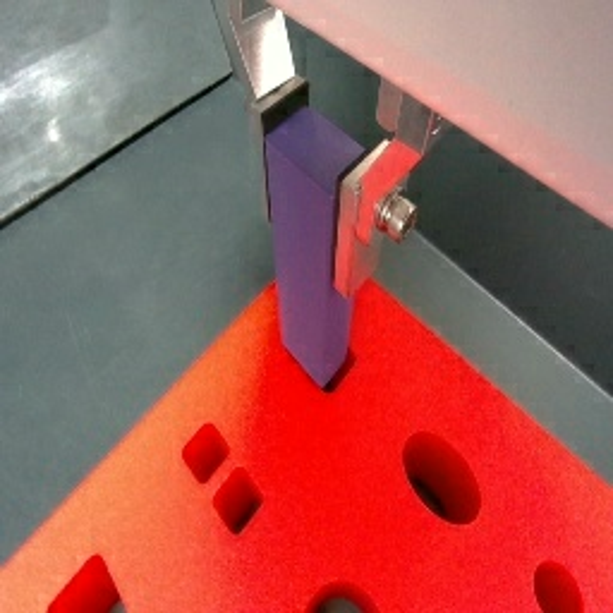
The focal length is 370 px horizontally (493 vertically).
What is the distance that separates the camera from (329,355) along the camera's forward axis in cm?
18.6

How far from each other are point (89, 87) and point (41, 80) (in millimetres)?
39

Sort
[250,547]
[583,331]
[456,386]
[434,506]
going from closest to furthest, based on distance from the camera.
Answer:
1. [250,547]
2. [456,386]
3. [434,506]
4. [583,331]

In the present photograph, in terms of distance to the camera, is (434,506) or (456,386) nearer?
(456,386)

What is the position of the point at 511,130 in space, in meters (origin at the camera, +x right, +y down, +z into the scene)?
(0.037, -0.023, 0.064)

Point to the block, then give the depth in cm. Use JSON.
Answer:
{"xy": [312, 252], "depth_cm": 14.6}

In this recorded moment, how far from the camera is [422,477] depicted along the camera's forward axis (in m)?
0.211

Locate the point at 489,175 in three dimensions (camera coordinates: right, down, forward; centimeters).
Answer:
(12.5, -6.5, 24.5)

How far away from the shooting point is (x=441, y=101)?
2.77 inches

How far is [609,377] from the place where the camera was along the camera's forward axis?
0.763ft

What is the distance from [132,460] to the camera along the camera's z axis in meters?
0.183

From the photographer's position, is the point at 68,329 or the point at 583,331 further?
the point at 68,329

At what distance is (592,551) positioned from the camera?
0.154m

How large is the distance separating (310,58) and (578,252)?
0.250 meters

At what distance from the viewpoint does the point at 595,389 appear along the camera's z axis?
238mm

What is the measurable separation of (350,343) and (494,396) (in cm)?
7.5

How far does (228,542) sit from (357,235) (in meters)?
0.115

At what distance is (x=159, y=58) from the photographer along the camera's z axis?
39.1 cm
